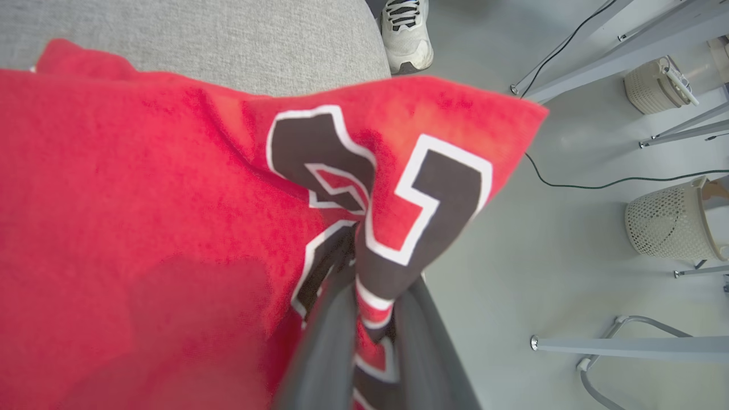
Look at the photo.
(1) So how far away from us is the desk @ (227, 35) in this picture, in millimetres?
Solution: 178
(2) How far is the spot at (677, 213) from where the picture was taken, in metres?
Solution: 0.864
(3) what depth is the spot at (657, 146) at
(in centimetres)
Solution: 116.3
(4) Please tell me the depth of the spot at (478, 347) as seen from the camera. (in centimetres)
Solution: 69.2
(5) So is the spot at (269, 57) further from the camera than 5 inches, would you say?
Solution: yes
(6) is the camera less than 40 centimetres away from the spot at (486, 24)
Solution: no
